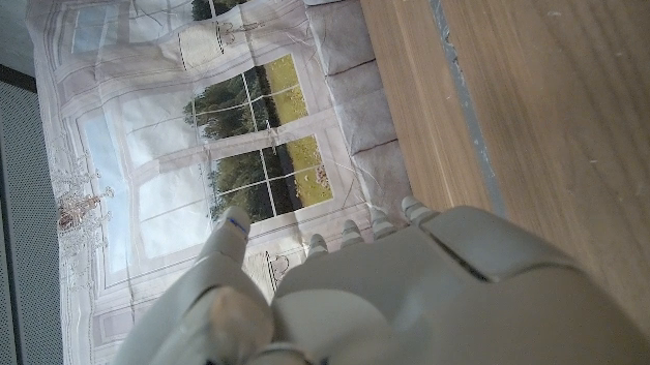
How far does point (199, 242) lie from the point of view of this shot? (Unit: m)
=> ~0.466 m
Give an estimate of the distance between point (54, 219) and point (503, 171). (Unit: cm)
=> ~95.3 cm
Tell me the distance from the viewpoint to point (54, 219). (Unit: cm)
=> ~58.6 cm
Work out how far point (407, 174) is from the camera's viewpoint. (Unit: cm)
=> ~50.7 cm
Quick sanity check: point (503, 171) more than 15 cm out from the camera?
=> yes
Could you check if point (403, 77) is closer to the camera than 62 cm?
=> yes
